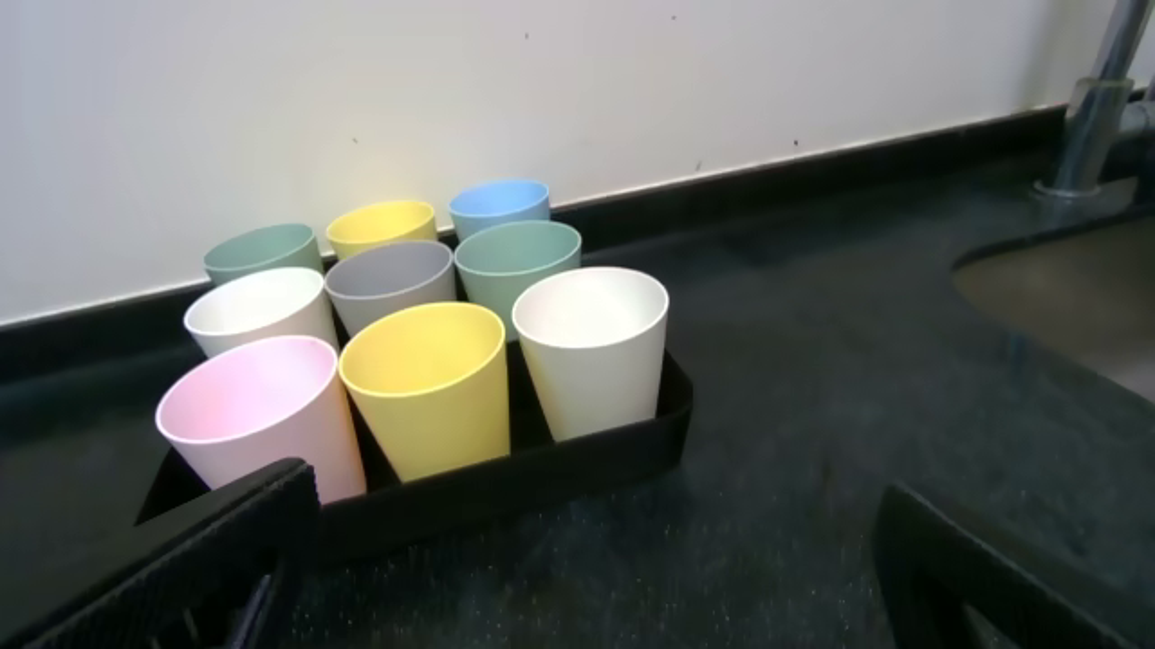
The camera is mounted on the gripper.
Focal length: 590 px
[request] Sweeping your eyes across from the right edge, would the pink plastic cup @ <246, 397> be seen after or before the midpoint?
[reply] after
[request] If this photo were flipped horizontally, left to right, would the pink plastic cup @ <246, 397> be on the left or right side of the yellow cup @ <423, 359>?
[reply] right
